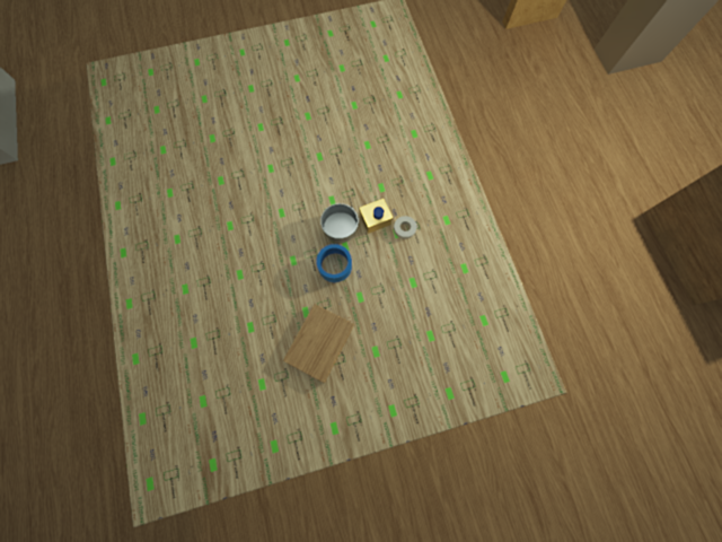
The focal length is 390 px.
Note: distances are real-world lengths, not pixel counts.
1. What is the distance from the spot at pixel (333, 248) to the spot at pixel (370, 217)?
~0.138 meters
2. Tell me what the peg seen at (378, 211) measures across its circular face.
~0.032 meters
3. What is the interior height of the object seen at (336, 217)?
~0.049 meters
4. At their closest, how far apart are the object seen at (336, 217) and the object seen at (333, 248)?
~0.018 meters
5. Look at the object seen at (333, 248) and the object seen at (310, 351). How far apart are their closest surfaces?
~0.076 meters
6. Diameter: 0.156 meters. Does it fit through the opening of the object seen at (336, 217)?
no
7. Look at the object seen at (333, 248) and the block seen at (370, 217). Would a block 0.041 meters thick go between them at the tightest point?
yes
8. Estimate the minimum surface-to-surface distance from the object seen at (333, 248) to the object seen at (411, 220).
~0.152 meters
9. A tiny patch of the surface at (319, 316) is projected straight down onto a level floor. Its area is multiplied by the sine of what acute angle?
~90 degrees
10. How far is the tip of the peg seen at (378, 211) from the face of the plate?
~0.022 meters
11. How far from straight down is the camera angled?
~17 degrees
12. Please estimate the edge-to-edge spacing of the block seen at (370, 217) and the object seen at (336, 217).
~0.015 meters
